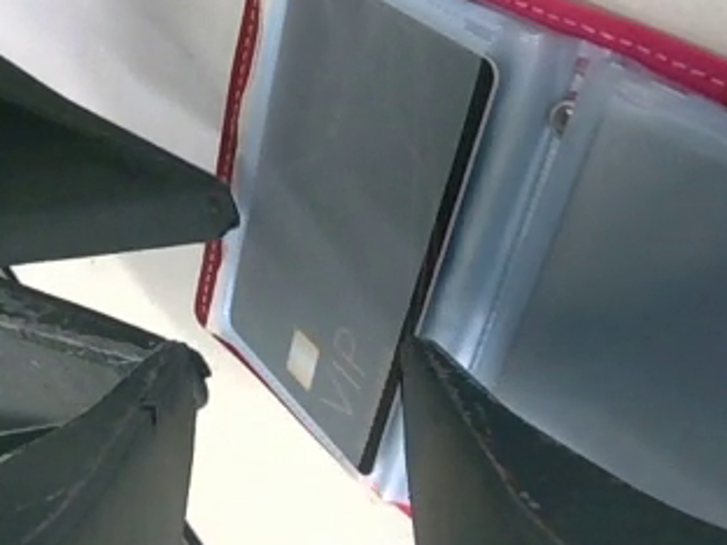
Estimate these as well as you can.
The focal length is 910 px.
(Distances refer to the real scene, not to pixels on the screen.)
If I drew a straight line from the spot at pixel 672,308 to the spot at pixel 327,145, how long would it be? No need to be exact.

7 cm.

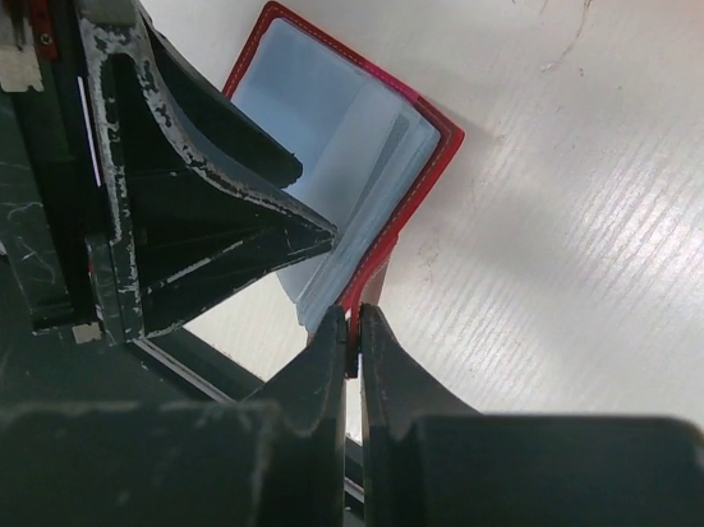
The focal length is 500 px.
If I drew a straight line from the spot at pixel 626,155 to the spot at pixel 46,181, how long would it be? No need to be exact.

20 cm.

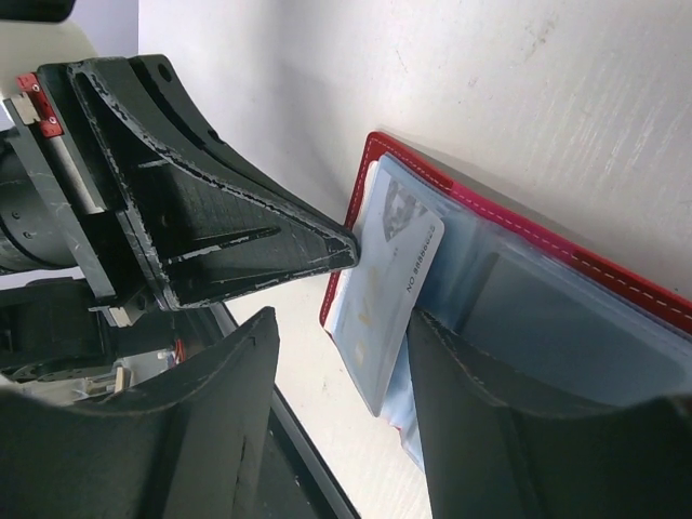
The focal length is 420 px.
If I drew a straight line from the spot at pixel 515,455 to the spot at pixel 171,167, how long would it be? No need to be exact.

16 cm.

